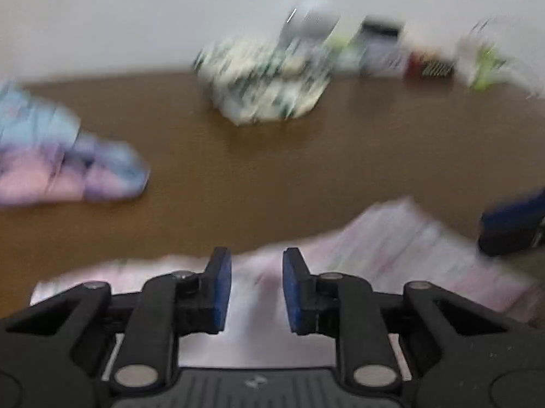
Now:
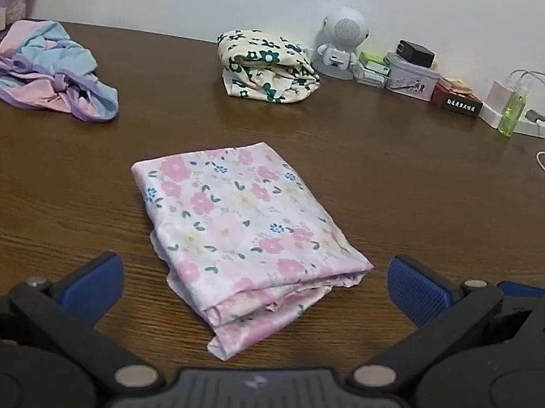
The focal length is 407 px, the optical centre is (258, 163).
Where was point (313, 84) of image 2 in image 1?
[320, 87]
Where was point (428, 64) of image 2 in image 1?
[399, 36]
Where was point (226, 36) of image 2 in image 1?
[206, 57]
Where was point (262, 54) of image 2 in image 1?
[263, 68]
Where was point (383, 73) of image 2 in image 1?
[357, 58]
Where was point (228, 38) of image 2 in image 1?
[210, 58]
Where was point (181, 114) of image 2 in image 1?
[210, 159]
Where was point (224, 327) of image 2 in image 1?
hidden
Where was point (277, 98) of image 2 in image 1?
[289, 114]
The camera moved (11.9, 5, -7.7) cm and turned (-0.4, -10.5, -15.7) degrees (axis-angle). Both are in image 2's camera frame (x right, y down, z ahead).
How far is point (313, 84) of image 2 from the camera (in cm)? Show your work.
In image 1: (320, 87)
Lens distortion: small
With the camera's turn undone = (320, 87) rotated by (0.4, 10.5, 15.7) degrees = (419, 111)
Shift in x = 419 − 313 = 106 px
Pixels from centre = 419 − 258 = 161 px
Depth = (focal length × move right − pixels from centre × move ahead) / shift = (407 × 11.9 − 161 × (-7.7)) / 106 = (4843.3 − (-1239.7)) / 106 = 6083 / 106 = 57.4 cm
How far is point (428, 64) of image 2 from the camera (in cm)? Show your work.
In image 1: (399, 36)
Lens distortion: too large to triangulate
Depth ≈ 75.0 cm
